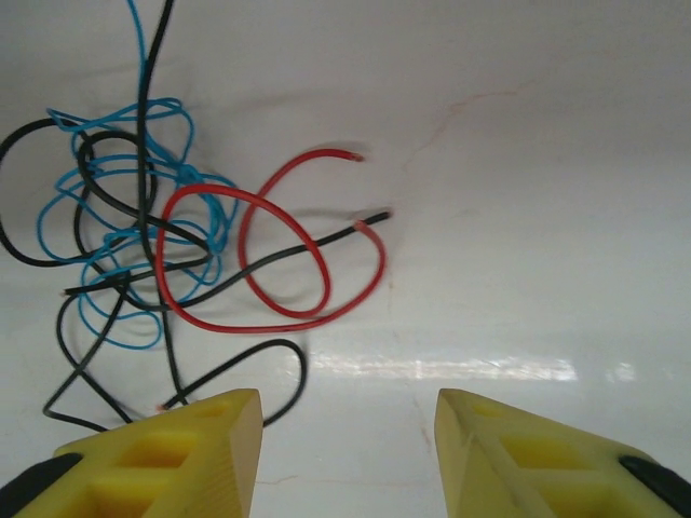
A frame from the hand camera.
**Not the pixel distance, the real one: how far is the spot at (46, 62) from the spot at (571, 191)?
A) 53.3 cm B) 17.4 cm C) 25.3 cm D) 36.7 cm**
C

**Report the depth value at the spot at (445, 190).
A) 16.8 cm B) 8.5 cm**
A

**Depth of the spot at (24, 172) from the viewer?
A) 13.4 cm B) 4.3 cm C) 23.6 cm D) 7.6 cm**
C

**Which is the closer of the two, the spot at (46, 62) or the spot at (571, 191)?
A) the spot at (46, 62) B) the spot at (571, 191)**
B

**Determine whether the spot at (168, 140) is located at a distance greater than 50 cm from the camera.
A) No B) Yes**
A

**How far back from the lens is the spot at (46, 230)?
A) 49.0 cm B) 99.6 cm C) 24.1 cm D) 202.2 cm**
C

